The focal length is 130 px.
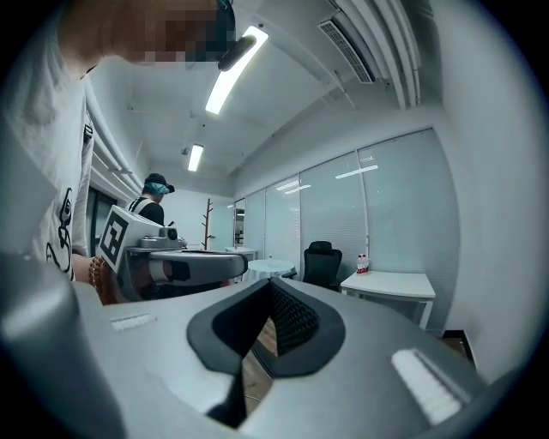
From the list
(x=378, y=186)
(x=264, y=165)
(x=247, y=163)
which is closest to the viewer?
(x=378, y=186)

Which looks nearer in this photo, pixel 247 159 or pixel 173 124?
pixel 173 124

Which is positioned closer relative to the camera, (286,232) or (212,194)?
(286,232)

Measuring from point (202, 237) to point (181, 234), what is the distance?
0.629 meters

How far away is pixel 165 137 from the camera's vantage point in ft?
6.986

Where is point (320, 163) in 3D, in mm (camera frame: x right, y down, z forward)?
(717, -842, 1863)

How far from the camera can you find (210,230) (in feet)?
12.842

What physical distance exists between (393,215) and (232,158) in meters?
3.602

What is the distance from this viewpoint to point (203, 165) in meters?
3.498

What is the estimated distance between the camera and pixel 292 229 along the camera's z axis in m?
2.266

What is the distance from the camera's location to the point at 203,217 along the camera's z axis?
3.791m

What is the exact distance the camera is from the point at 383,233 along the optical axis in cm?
118.0

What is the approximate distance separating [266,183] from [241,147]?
107.7 centimetres

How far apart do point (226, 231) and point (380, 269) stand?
164.24 inches

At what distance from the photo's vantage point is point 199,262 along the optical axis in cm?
10.9

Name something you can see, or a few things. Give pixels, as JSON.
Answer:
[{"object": "white desk", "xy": [390, 287]}]

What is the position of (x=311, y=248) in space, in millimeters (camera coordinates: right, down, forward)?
(477, 388, 1581)

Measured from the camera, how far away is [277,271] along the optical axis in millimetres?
1596
